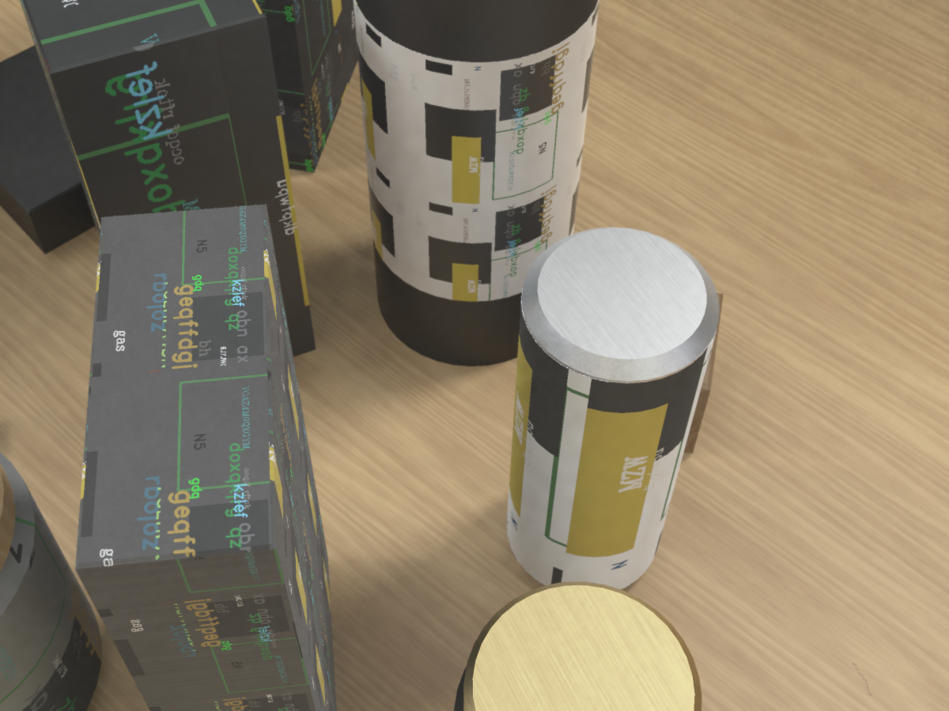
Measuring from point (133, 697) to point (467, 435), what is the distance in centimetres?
14.7

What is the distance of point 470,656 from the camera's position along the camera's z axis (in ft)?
0.983

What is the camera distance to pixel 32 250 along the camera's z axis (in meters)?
0.520

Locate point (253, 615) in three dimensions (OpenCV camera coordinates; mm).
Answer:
(-46, 54, 264)

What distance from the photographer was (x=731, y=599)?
16.95 inches

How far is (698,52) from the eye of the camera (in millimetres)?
597

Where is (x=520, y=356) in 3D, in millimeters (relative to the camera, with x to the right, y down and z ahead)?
(13, 0, 352)

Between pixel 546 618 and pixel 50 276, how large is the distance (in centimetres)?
29.6

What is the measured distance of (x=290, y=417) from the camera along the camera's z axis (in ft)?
1.029

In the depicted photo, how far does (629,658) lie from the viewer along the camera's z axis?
0.298 metres

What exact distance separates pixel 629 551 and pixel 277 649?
0.513ft

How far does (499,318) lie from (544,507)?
9.8cm

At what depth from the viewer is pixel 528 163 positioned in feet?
1.329

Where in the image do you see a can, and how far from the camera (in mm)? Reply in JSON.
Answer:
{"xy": [604, 401], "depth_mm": 333}

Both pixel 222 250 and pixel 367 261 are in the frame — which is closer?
pixel 222 250

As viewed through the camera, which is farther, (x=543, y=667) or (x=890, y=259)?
(x=890, y=259)

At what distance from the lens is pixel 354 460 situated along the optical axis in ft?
1.514

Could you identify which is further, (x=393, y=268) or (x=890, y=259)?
(x=890, y=259)
